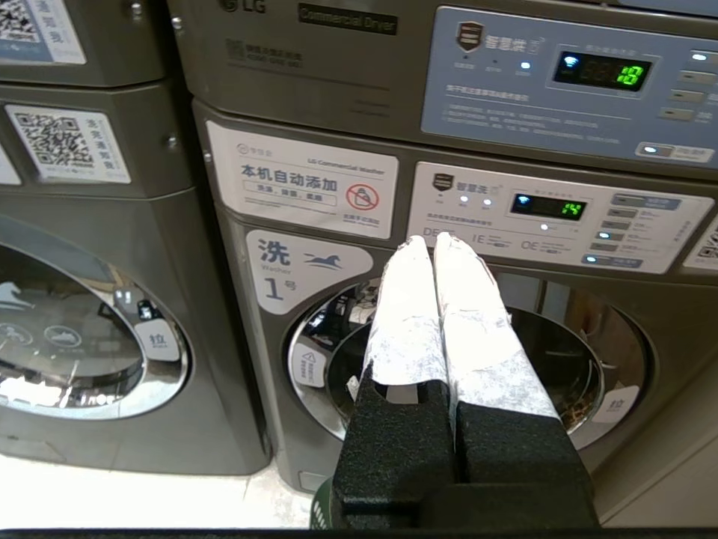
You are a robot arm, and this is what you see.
- Is pixel (38, 187) more distant from the camera than 90 cm?
- No
- Which is nearer in depth, pixel (657, 146) or pixel (95, 445)?
- Pixel (657, 146)
- Work out how far pixel (50, 200) is from the camera's viewpoint. [centimeters]
- 57.7 cm
- I'm checking: pixel (49, 480) further than 70 cm from the camera?
- Yes
- Depth difference? pixel (122, 460) vs. pixel (281, 76). [centimeters]
- 72.4 cm
